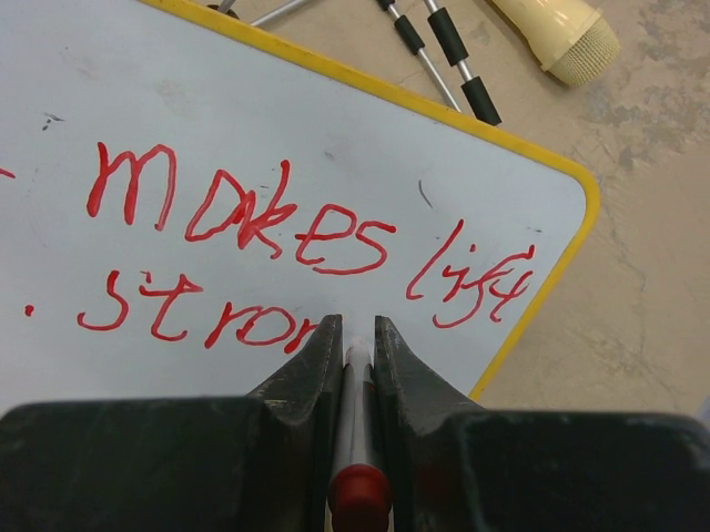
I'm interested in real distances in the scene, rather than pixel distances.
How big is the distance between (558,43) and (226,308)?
0.944ft

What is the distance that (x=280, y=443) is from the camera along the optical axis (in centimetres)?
4.4

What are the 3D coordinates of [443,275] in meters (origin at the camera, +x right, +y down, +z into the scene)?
(0.036, 0.001, 0.199)

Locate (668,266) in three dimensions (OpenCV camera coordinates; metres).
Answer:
(0.250, -0.005, 0.354)

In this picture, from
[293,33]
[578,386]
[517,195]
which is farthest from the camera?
[578,386]

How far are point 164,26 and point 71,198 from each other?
70 mm

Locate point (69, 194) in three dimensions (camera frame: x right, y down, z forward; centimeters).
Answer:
(-10.6, -2.8, 15.6)

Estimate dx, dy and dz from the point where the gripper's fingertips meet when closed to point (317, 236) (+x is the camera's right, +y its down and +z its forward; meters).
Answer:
(-0.018, -0.033, 0.031)

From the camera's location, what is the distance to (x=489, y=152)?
173 millimetres

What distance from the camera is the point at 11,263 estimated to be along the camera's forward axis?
6.48 inches

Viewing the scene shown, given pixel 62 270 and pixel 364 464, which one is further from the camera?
pixel 62 270

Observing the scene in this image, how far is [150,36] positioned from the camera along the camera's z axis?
0.136 meters

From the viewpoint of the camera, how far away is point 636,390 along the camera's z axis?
13.64 inches

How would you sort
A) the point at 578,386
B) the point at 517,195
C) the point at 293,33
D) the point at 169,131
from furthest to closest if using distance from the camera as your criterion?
the point at 578,386 > the point at 293,33 > the point at 517,195 > the point at 169,131

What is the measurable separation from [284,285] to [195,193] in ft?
0.171

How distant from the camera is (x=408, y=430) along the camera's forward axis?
61 millimetres

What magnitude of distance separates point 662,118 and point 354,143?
1.071 ft

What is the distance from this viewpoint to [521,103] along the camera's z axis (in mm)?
332

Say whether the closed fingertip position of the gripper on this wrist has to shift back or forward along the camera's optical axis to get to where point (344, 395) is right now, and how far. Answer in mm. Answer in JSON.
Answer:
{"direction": "back", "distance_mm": 44}

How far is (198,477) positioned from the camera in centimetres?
3.0

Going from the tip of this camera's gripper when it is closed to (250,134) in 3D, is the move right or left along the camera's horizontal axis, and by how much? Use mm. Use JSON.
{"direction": "left", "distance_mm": 39}

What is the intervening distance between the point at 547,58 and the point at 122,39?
0.947 ft

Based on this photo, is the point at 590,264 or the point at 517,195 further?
the point at 590,264

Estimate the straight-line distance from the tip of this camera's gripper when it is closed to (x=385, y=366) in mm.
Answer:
48

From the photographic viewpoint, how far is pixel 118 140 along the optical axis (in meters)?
0.149

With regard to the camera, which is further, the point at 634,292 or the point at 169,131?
the point at 634,292
